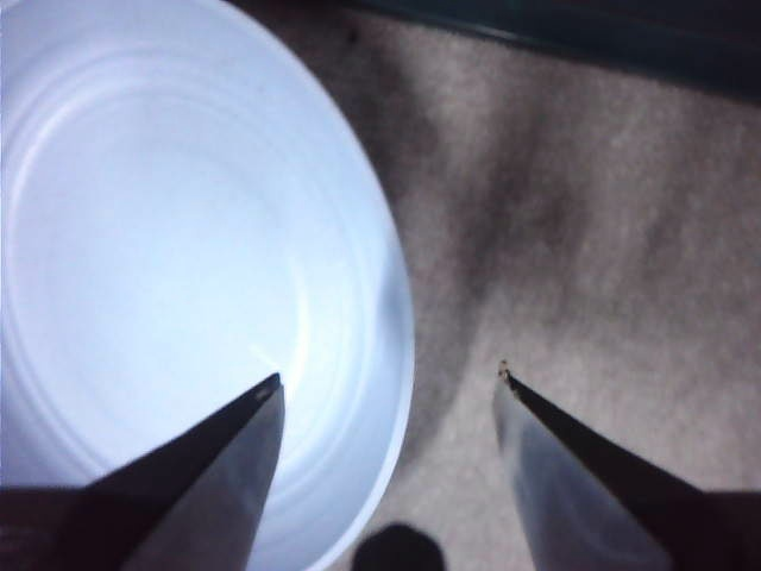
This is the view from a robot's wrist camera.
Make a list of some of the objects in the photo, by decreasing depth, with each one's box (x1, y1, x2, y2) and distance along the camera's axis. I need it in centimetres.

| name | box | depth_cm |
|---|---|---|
| white plate | [2, 0, 413, 570] | 17.7 |
| dark green tray | [352, 0, 761, 101] | 12.2 |

